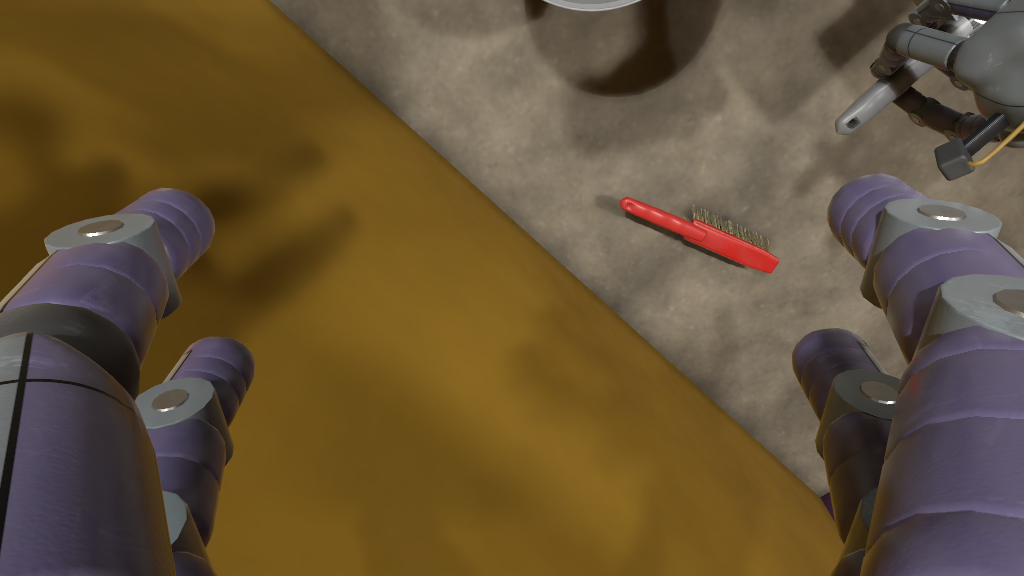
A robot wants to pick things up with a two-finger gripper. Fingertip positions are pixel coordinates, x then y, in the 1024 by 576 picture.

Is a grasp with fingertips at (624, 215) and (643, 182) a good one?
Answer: No

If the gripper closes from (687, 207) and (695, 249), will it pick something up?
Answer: Yes

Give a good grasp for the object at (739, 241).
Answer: [[687, 243], [706, 213]]

